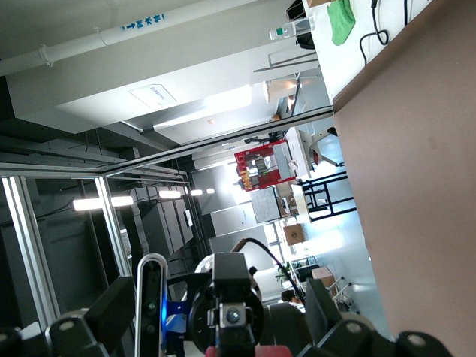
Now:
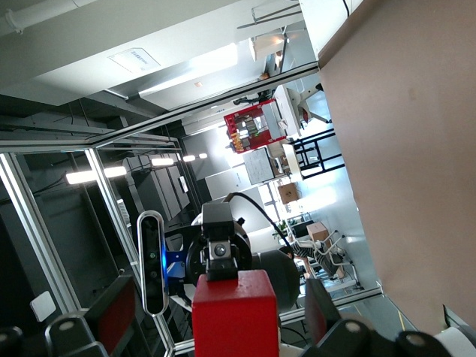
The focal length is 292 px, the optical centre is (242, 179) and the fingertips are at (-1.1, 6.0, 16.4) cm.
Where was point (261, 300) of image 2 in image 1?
out of view
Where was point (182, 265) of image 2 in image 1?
[184, 318]
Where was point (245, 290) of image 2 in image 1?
out of view
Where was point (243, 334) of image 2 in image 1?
out of view
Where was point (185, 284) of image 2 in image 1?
[186, 341]
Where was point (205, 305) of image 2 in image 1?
out of view
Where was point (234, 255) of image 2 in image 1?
[249, 321]
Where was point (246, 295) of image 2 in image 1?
out of view
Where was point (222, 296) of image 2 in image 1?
out of view
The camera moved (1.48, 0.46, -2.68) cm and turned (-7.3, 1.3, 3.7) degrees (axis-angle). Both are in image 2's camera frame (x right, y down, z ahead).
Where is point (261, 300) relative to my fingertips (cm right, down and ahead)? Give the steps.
In image 1: out of view, so can't triangulate
Depth ≈ 15.6 cm
Right of the camera = (x − centre x) × depth / focal length = (261 − 242) × 15.6 / 292 = 1.0 cm
Down from the camera = (y − centre y) × depth / focal length = (300 − 179) × 15.6 / 292 = 6.5 cm
From the fingertips = (right, down, depth) − fingertips = (1.0, 6.5, 15.6) − (-1.1, 6.0, 16.4) = (2.1, 0.5, -0.8) cm
Would the fingertips close on that exact spot? maybe
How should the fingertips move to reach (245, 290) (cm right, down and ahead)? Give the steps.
In image 1: out of view, so can't triangulate
Depth ≈ 16.6 cm
Right of the camera = (x − centre x) × depth / focal length = (245 − 242) × 16.6 / 292 = 0.2 cm
Down from the camera = (y − centre y) × depth / focal length = (290 − 179) × 16.6 / 292 = 6.3 cm
From the fingertips = (right, down, depth) − fingertips = (0.2, 6.3, 16.6) − (-1.1, 6.0, 16.4) = (1.3, 0.3, 0.2) cm
Would the fingertips close on that exact spot? yes
